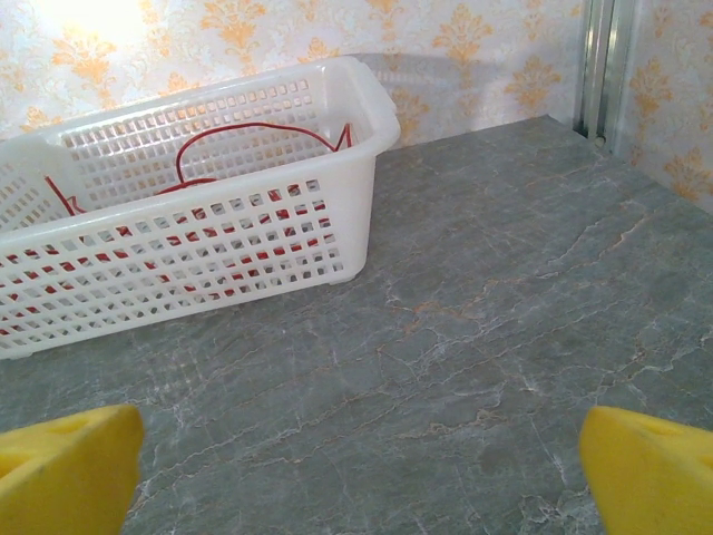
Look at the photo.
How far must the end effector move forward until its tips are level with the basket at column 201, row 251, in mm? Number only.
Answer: 164
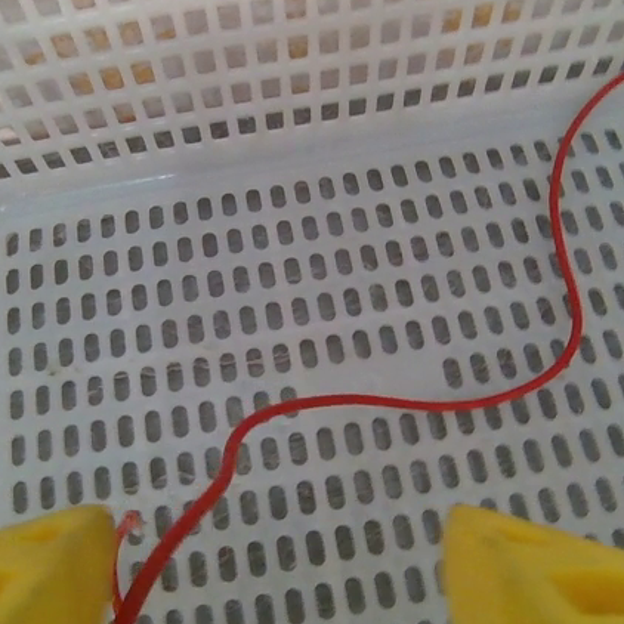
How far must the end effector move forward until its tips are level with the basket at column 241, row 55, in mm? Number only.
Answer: 144
